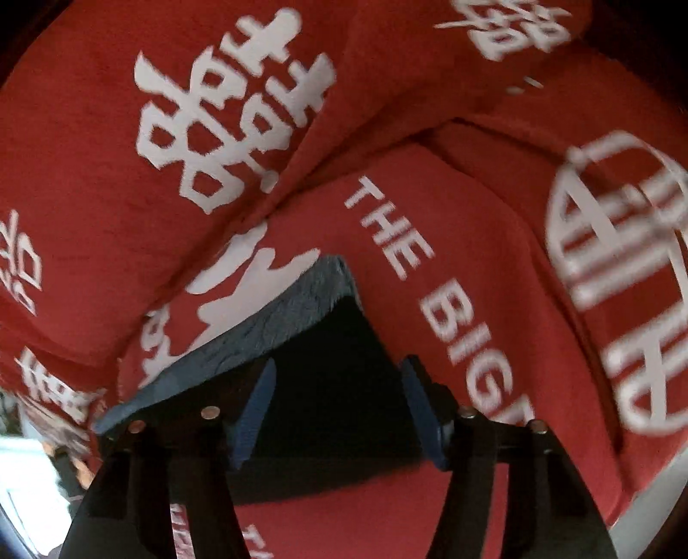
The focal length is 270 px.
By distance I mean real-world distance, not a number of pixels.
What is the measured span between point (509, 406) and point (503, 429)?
8.2cm

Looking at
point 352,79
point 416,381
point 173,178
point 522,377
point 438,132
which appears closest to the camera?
point 416,381

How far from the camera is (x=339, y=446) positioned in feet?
0.524

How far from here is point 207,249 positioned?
0.264 m

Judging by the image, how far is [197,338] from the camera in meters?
0.274

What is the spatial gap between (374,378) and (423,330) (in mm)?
45

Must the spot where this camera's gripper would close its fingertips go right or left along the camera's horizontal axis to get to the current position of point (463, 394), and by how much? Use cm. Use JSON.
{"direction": "right", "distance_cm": 7.8}

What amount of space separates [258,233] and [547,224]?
27.1 centimetres

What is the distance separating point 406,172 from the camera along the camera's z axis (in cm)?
21.3

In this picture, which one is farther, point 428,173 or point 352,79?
point 428,173

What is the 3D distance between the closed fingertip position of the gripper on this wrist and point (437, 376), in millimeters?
70

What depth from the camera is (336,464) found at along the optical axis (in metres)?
0.158

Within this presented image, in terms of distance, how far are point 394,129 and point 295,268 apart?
157 millimetres

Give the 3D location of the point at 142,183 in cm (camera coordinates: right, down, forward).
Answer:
(-16.9, -9.5, 17.0)

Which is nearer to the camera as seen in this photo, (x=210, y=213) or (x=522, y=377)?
(x=522, y=377)

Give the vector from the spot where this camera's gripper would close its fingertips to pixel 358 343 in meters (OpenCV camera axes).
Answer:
(0.013, -0.002, 0.051)

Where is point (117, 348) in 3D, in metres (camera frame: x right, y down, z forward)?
(-0.409, 0.104, 0.357)

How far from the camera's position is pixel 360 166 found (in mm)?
230

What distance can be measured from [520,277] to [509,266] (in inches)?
0.44

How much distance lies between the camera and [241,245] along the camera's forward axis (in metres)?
0.272

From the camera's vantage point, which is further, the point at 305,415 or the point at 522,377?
the point at 305,415

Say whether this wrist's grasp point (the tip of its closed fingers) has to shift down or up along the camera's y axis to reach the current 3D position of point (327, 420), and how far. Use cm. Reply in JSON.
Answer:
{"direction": "down", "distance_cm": 5.2}

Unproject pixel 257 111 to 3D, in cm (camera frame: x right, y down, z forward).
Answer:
(-6.4, -14.5, 16.9)

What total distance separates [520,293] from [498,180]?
102 millimetres

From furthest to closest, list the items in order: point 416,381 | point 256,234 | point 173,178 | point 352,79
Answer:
point 256,234, point 173,178, point 352,79, point 416,381

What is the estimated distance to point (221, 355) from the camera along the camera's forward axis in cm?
22.9

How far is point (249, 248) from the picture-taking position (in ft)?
0.876
